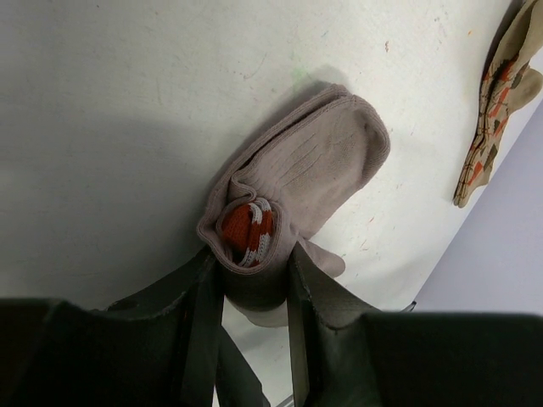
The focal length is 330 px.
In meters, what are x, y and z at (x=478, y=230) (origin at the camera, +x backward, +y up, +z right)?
(-0.682, -0.051, 0.433)

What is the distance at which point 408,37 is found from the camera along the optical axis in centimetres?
17.6

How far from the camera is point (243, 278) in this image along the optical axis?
0.097 metres

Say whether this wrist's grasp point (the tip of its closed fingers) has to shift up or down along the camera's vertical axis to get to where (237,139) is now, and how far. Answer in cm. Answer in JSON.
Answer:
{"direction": "up", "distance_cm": 4.3}

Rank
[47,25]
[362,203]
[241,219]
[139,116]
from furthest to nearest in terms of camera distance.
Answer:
1. [362,203]
2. [241,219]
3. [139,116]
4. [47,25]

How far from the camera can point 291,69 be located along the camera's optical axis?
0.423ft

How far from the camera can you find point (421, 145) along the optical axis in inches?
10.76

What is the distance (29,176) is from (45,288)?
0.040 meters

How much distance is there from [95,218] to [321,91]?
9.8 centimetres

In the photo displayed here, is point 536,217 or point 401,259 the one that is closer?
point 401,259

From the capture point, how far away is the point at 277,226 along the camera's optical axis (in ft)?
0.398

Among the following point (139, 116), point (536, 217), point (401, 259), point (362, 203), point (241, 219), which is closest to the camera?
point (139, 116)

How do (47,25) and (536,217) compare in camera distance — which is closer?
(47,25)

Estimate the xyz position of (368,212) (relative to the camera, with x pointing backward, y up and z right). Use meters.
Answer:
(-0.265, -0.005, 0.079)

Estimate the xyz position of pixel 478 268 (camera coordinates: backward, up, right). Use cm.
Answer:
(-68.5, -13.1, 43.5)

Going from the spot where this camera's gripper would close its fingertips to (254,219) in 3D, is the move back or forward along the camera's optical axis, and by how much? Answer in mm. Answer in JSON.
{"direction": "back", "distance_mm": 31}

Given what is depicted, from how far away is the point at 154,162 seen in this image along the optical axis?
0.108 meters

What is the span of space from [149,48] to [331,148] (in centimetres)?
8.4

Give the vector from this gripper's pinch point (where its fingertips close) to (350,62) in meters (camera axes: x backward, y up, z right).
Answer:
(-0.003, 0.084, 0.043)

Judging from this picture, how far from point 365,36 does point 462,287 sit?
713 millimetres

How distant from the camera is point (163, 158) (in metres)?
0.110

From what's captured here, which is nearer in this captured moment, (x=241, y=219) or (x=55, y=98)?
(x=55, y=98)

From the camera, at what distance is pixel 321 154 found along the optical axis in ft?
0.479

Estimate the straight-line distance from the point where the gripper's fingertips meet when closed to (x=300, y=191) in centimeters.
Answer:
3.2

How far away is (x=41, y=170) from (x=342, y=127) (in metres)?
0.110

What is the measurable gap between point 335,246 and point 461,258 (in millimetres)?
582

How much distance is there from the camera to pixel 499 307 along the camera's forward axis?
2.180ft
